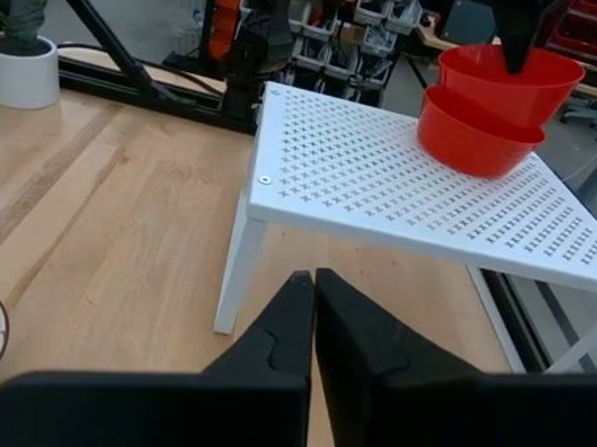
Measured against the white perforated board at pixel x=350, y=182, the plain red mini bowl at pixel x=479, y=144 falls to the right in the image.
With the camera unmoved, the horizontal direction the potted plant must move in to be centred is right.
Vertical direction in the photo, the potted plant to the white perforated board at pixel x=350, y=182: down.
